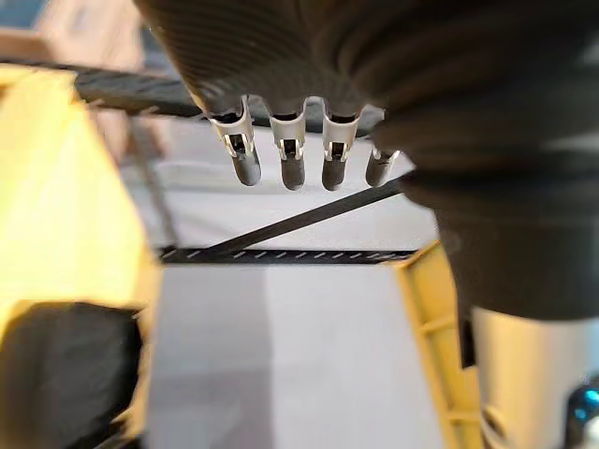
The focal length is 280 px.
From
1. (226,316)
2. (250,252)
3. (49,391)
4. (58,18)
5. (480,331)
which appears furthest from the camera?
(226,316)

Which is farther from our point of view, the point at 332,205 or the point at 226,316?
the point at 226,316

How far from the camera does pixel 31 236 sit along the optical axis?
0.760 feet

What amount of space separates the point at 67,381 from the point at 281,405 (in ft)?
2.579

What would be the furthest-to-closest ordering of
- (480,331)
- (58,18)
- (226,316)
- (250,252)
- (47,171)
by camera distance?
(226,316)
(250,252)
(58,18)
(47,171)
(480,331)

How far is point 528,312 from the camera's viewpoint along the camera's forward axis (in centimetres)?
5.8

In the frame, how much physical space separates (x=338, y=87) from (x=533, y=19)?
5.0 centimetres

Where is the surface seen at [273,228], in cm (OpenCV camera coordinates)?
(-8.3, -1.5, 64.5)

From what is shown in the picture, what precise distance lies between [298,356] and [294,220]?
0.548 meters

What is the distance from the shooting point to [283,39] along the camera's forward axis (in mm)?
60

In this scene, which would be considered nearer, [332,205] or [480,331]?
[480,331]

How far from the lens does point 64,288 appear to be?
0.921 ft

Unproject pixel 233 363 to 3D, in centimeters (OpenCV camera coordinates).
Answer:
(-24.2, 40.6, 88.8)

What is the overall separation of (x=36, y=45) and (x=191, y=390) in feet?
2.810

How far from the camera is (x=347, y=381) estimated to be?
0.962 metres

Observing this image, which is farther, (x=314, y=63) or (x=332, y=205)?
(x=332, y=205)

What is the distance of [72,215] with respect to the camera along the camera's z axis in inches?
11.45

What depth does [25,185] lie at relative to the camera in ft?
0.760

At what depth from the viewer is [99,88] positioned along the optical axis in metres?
0.305

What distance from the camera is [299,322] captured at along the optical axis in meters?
1.004

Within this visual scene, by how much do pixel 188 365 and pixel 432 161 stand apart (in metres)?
0.970

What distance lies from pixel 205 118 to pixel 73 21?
1.257 feet

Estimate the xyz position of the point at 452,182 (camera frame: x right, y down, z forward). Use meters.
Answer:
(0.032, -0.012, 0.063)
